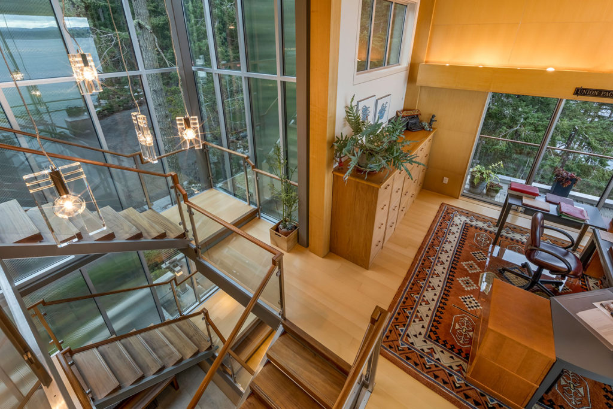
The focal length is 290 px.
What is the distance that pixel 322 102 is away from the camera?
130 inches

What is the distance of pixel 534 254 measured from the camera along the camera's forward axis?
353 centimetres

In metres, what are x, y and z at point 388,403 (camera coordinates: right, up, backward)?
(0.77, -1.86, -2.71)

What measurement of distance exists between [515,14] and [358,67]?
2718 millimetres

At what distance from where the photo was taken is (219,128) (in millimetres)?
5414

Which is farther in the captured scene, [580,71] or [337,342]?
[580,71]

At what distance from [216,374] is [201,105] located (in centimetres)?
489

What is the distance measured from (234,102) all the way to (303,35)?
223 centimetres

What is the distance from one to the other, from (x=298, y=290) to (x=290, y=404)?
125 cm

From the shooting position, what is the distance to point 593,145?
4566 mm

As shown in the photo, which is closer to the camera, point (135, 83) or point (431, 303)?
point (431, 303)

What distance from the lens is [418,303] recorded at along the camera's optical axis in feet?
12.1

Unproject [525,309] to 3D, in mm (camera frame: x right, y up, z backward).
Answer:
(2055, -984, -2715)

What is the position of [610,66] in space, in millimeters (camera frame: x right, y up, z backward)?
(4211, 1913, -3998)

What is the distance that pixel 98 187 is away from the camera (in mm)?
4305

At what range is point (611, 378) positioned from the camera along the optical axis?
84.6 inches

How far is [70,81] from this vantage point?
3.96 meters

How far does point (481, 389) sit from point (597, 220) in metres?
2.88

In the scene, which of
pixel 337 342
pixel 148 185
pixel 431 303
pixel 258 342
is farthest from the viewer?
pixel 258 342

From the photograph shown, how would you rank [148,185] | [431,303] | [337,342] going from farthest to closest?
[148,185], [431,303], [337,342]

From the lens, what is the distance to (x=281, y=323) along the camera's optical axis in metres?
3.38

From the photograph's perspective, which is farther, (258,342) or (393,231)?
(258,342)

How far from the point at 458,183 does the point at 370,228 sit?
118 inches
